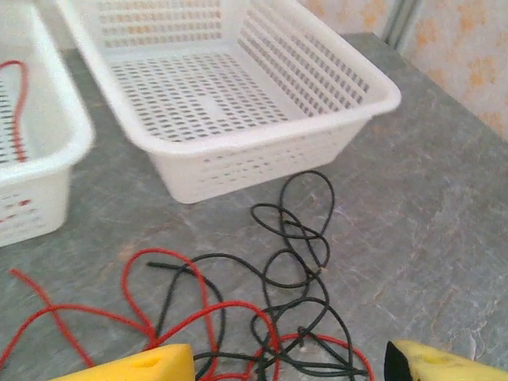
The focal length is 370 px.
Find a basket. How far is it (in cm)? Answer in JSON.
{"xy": [241, 93], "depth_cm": 48.1}
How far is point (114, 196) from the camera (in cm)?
34.5
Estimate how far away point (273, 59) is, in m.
0.49
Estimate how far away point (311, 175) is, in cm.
42.0
